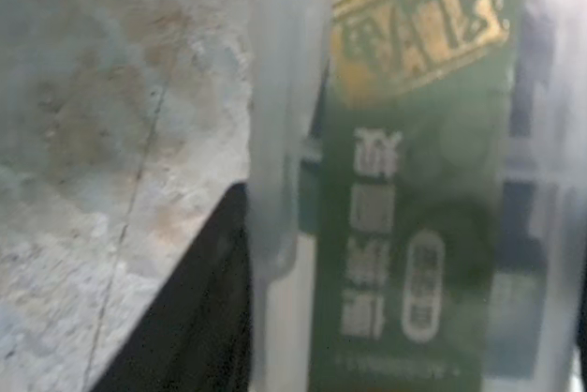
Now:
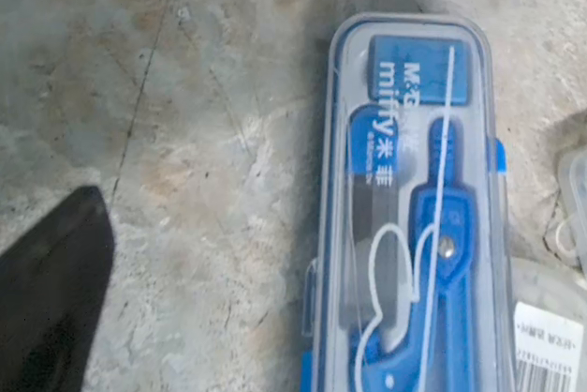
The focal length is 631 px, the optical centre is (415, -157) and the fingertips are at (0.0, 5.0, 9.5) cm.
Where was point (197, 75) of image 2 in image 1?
[210, 114]
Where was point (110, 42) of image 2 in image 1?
[120, 78]
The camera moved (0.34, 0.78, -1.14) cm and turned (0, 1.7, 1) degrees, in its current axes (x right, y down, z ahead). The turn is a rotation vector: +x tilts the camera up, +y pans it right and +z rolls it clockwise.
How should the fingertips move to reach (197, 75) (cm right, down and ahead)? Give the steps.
Match in image 1: (210, 114)
Lens distortion: small
Corrected for the turn = (210, 114) rotated by (0, -1.7, -1) degrees = (194, 120)
Disparity in y = 120 - 75 = 45 px
Pixels from centre = 120 - (-157) = 277 px
Depth = (focal length · move down - pixels from centre · move ahead) / disparity = (631 · 0.78 - 277 · (-1.14)) / 45 = (492.18 - (-315.78)) / 45 = 807.96 / 45 = 18.0 cm
Right of the camera ≈ -6.2 cm
Down from the camera ≈ 6.2 cm
Offset = (right, down, depth) - fingertips = (-6.2, 6.2, 18.0) - (0.0, 5.0, 9.5) = (-6.2, 1.2, 8.5) cm
Between the fingers? no
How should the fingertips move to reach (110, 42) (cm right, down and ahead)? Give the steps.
Match in image 1: (120, 78)
Lens distortion: small
Corrected for the turn = (120, 78) rotated by (0, -1.7, -1) degrees = (101, 87)
Disparity in y = 87 - 42 = 45 px
Pixels from centre = 87 - (-157) = 244 px
Depth = (focal length · move down - pixels from centre · move ahead) / disparity = (631 · 0.78 - 244 · (-1.14)) / 45 = (492.18 - (-278.16)) / 45 = 770.34 / 45 = 17.1 cm
Right of the camera ≈ -8.3 cm
Down from the camera ≈ 5.0 cm
Offset = (right, down, depth) - fingertips = (-8.3, 5.0, 17.1) - (0.0, 5.0, 9.5) = (-8.3, 0.0, 7.6) cm
Between the fingers? no
